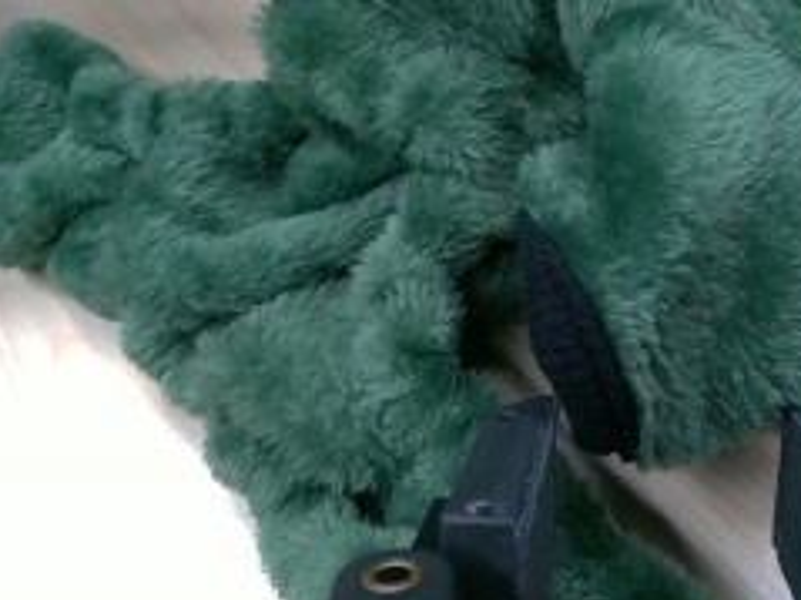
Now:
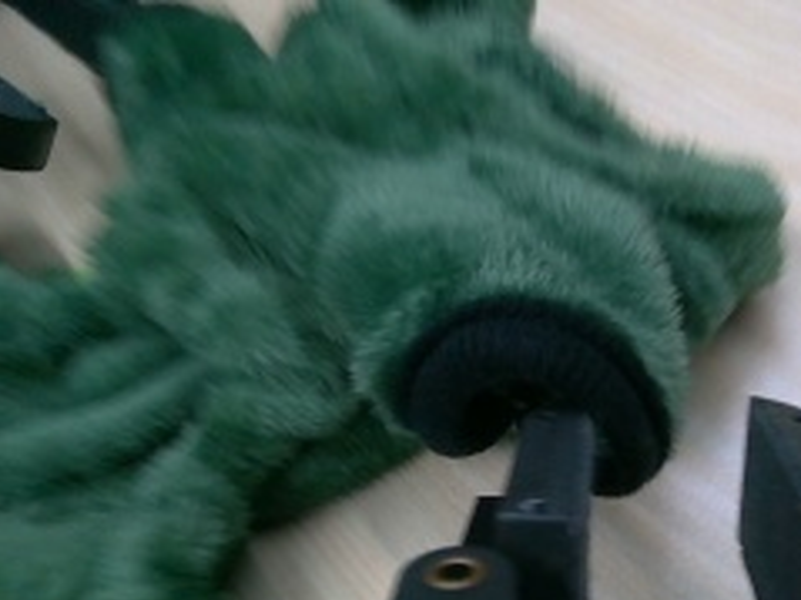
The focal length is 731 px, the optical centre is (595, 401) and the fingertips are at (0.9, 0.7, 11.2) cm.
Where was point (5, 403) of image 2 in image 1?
[229, 198]
